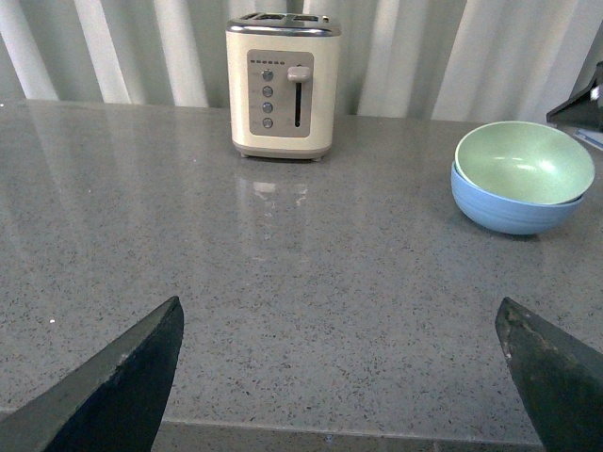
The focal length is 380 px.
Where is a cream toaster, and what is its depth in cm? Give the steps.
Pixel: (284, 56)
Opposite edges: (229, 83), (336, 88)
Apparent span = sqrt((336 - 229)**2 + (88 - 83)**2) = 107 px
Actual span ~ 14.1 cm
Depth = focal length * actual span / apparent span = 380 * 14.1 / 107 = 50.1 cm
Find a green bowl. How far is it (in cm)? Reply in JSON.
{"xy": [526, 162], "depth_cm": 43.8}
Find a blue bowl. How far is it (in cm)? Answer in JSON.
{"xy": [499, 214], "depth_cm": 37.5}
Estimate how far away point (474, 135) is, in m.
0.42
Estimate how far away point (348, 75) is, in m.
0.77
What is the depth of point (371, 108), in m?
0.78
